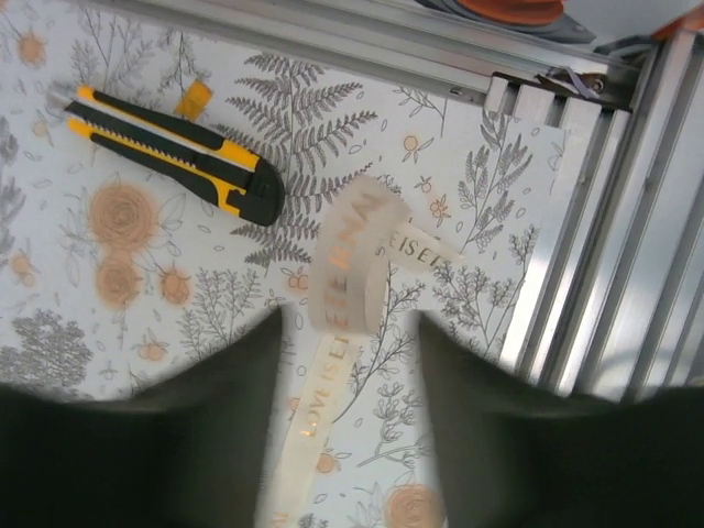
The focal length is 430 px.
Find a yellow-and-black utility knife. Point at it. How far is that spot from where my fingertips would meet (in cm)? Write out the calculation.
Where the fingertips would meet: at (349, 318), depth ≈ 14.9 cm
Yellow-and-black utility knife: at (211, 165), depth ≈ 25.1 cm
Ahead = object depth − fingertip depth = 25.1 − 14.9 = 10.2 cm
Right of the fingertips ≈ -8.1 cm
Down from the fingertips ≈ -7.5 cm
Distance = √(ahead² + right² + down²) = √(10.2² + (-8.1)² + (-7.5)²) = 15.0 cm
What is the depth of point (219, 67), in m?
0.263
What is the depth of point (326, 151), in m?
0.262
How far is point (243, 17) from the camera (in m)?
0.271
